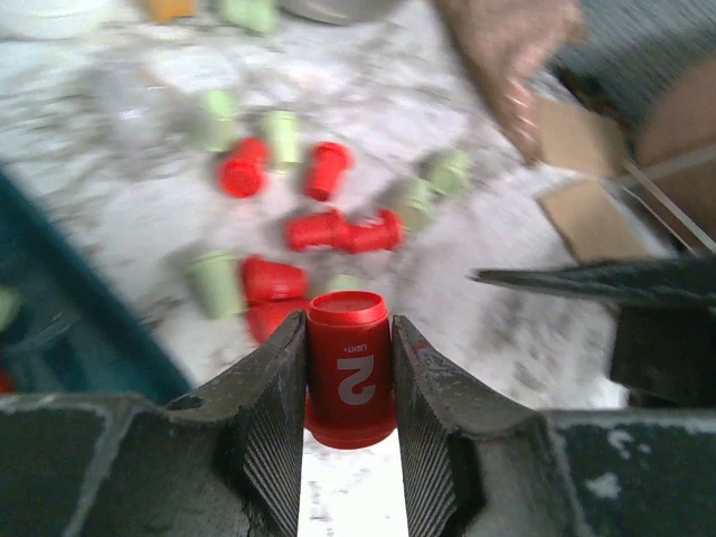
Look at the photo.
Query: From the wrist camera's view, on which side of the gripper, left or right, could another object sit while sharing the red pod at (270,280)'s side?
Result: left
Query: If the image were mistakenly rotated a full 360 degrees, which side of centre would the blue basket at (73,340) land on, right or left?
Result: left
